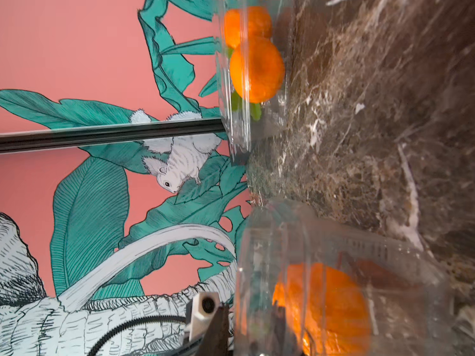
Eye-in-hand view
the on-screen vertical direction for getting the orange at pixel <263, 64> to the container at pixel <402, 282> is down
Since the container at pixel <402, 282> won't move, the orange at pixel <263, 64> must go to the right in the image to meet it.
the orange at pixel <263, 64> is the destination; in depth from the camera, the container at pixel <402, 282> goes farther
